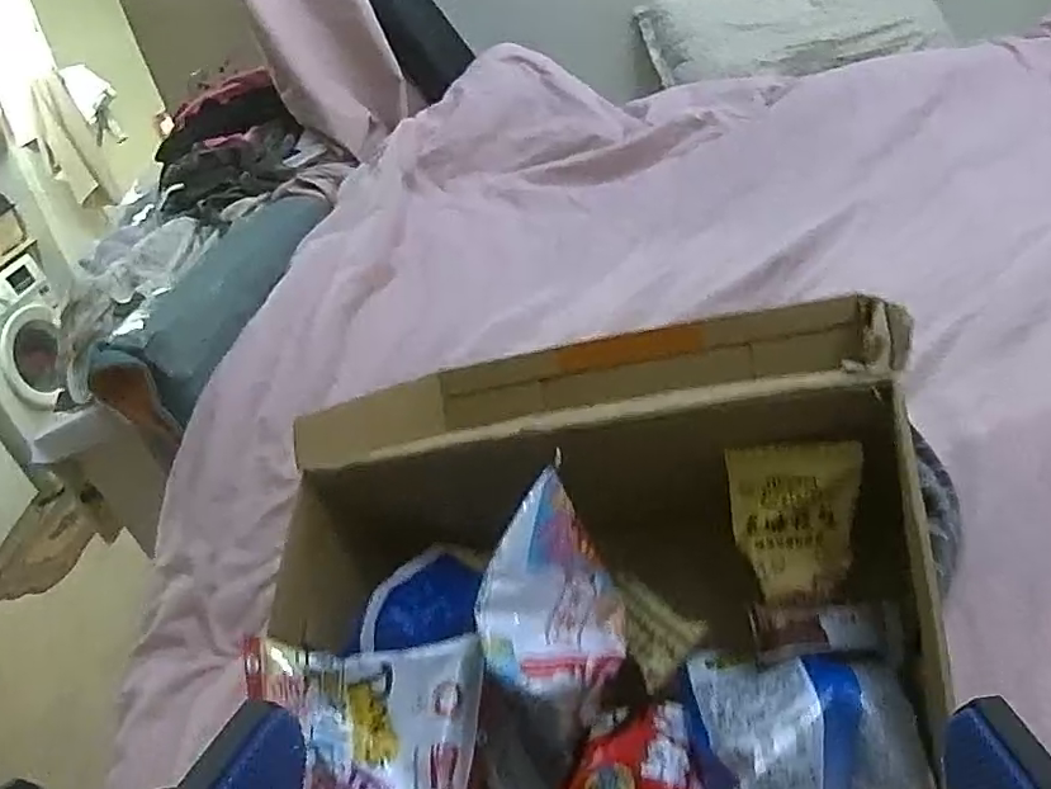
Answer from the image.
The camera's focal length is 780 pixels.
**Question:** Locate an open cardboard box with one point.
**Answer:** (915,557)

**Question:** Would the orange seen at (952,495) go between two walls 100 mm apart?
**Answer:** I can't answer that: there isn't an orange in the photo.

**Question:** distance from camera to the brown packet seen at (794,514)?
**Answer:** around 321 mm

